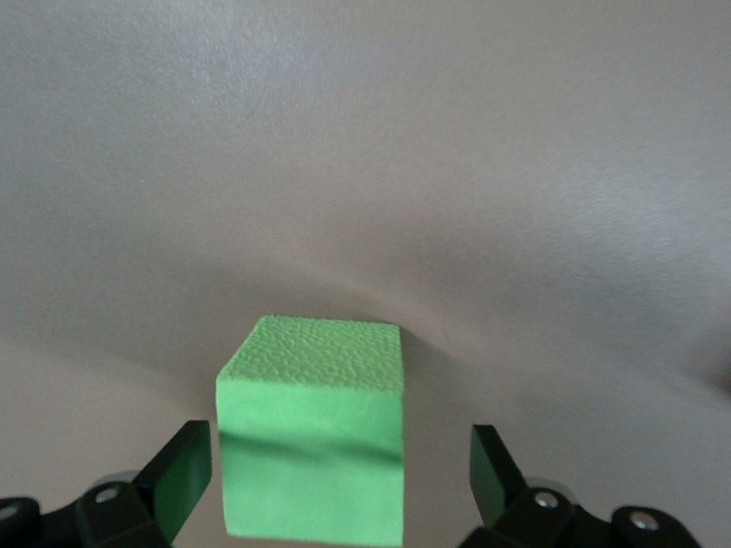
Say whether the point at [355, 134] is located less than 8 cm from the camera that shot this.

No

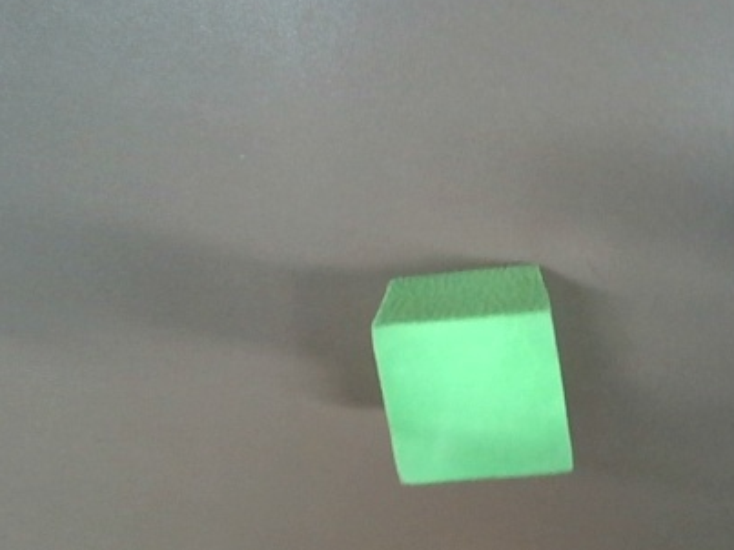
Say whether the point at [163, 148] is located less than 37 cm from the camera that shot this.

Yes

